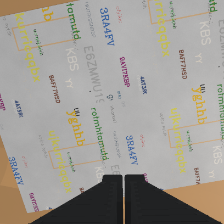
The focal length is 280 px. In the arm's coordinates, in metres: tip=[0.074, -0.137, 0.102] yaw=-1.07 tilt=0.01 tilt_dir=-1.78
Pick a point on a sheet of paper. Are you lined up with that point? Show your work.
Sheet of paper: at (143, 84)
Where the gripper would land: (121, 93)
Gap right in the picture ≈ 0.021 m
Gap up in the picture ≈ 0.009 m
Picture right, in the arm's axes = (cos(yaw), sin(yaw)) = (cos(-1.07), sin(-1.07)) = (0.480, -0.877)
Picture up, in the arm's axes = (-sin(yaw), cos(yaw)) = (0.877, 0.480)
Move = gap right × picture right + gap up × picture up = 0.021 × (0.480, -0.877) + 0.009 × (0.877, 0.480) = (0.018, -0.014) m
Target = tip + move = (0.074, -0.137) + (0.018, -0.014) = (0.092, -0.151) m
Length of the move = √(0.018² + (-0.014)²) = 0.023 m
Lined up (within 0.02 m)? 0.023 ≥ 0.02, so no
